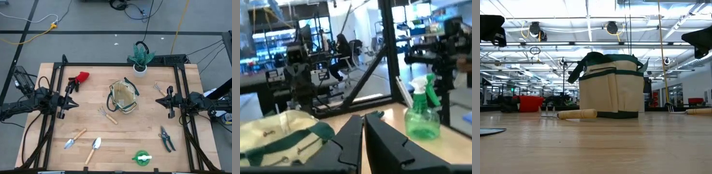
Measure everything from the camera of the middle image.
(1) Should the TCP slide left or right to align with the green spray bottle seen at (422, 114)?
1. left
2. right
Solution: 2
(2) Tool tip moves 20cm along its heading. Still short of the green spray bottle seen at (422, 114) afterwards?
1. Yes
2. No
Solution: 1
